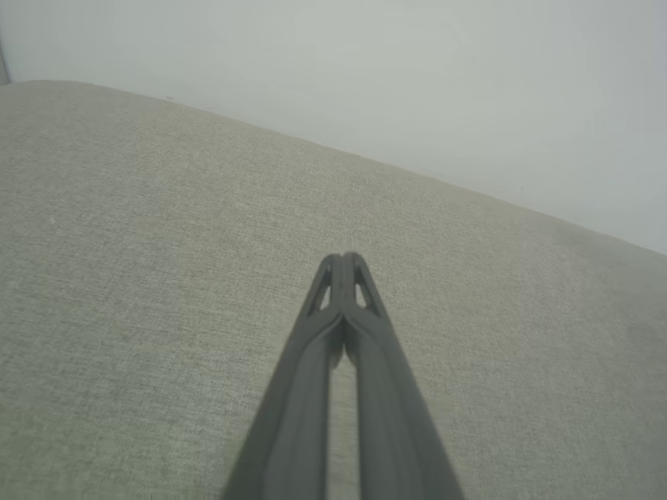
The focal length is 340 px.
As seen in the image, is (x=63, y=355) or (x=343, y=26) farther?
(x=343, y=26)

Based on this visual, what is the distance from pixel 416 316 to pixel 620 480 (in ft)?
0.552

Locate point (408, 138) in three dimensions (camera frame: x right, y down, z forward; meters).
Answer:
(0.134, -0.201, 0.601)

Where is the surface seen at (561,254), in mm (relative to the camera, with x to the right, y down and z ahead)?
(272, 6, 387)

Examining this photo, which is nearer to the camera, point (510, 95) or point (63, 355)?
point (63, 355)

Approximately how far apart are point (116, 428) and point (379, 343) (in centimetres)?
15.6

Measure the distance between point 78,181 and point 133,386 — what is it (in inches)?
7.03

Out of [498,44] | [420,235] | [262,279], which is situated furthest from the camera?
[498,44]

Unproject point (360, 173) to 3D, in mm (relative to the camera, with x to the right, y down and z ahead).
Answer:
(32, -92, 408)

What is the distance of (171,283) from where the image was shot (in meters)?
0.223

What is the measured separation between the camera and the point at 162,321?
204 millimetres

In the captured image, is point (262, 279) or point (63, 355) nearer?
point (63, 355)

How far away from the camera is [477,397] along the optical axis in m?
0.219

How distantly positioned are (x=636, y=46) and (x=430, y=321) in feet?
1.984

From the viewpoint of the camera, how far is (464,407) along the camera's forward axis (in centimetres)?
21.2

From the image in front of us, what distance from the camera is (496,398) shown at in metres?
0.222

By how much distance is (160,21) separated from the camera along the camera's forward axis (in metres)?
0.515

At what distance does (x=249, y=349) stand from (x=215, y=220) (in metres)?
0.115

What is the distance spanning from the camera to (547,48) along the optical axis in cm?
49.5

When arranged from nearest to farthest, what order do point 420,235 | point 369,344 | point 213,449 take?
point 369,344 < point 213,449 < point 420,235

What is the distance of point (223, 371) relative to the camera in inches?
7.59

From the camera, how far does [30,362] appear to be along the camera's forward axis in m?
0.173

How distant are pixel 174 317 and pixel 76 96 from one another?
1.095 ft
